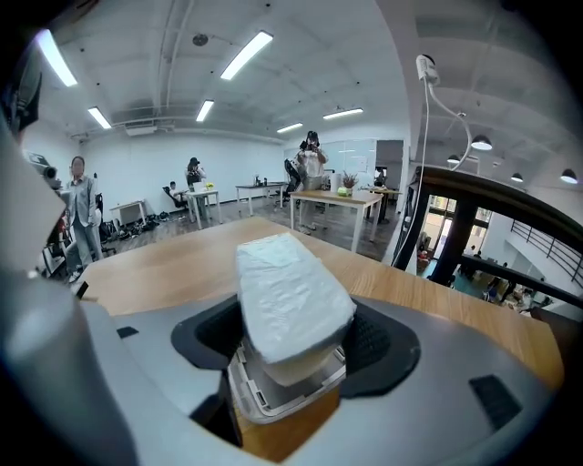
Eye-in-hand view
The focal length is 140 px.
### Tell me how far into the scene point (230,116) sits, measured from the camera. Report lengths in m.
4.194 m.

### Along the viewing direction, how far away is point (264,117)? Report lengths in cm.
Around 478.2 cm.

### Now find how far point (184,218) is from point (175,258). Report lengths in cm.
It's about 402.2 cm.

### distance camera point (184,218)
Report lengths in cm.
Maybe 329.5 cm.

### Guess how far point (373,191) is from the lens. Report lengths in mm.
Depth: 2501 mm.

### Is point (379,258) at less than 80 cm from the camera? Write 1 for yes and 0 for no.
0

